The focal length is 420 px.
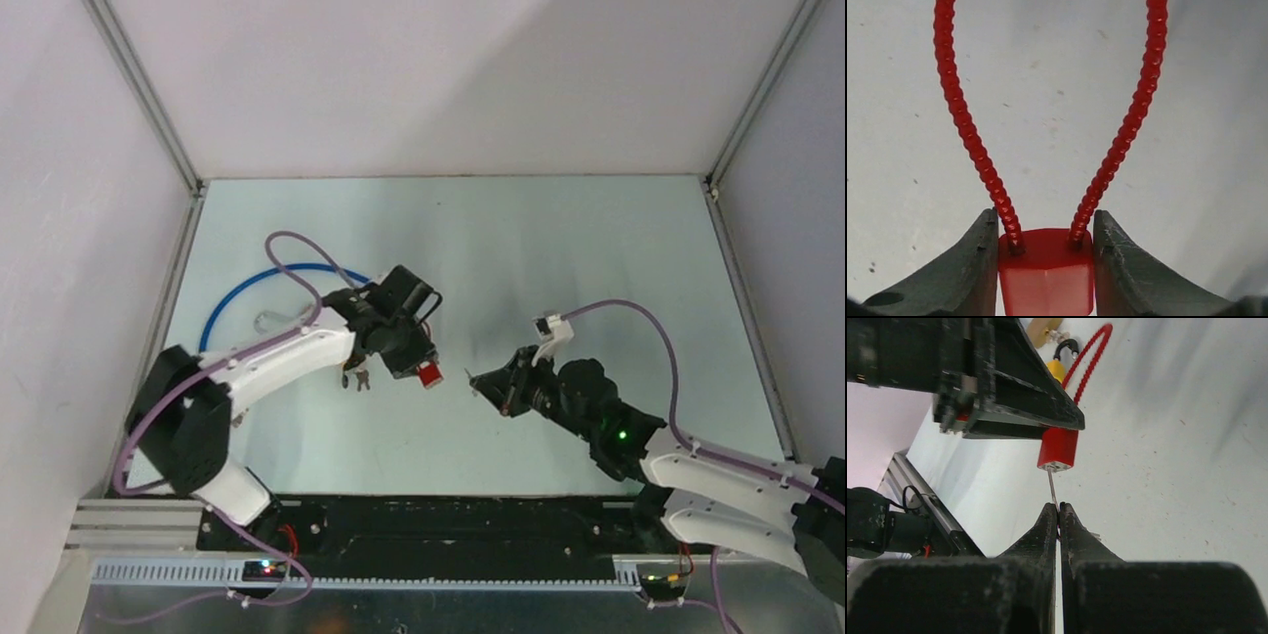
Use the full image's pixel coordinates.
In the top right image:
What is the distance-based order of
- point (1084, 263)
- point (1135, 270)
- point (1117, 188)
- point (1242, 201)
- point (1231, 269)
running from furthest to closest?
point (1231, 269) > point (1242, 201) > point (1117, 188) > point (1084, 263) > point (1135, 270)

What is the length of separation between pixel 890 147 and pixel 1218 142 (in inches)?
8.34

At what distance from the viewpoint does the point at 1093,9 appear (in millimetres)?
203

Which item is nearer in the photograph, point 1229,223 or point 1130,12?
point 1130,12

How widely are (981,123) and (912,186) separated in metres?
0.049

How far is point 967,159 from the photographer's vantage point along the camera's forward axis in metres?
0.219

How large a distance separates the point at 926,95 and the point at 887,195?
0.187ft

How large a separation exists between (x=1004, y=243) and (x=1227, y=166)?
220 millimetres

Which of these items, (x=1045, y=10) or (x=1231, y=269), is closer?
(x=1045, y=10)

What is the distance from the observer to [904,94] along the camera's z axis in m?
0.188

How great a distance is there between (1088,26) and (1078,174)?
89 millimetres

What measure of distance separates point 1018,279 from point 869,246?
120 millimetres

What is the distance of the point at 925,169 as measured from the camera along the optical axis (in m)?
0.213

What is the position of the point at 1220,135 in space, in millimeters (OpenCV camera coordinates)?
(112, -15, 290)

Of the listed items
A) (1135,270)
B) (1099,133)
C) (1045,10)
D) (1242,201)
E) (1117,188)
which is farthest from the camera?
(1242,201)

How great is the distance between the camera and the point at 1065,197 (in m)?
0.262

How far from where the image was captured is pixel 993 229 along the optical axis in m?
0.124

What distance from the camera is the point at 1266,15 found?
0.248m

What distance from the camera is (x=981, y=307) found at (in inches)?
3.76

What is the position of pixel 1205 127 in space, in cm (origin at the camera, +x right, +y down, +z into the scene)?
(9.7, -2.0, 27.8)

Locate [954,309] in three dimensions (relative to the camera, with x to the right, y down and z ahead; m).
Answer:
(-0.018, 0.026, 0.070)

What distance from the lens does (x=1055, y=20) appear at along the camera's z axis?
0.198 m

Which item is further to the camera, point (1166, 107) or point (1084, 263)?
point (1166, 107)
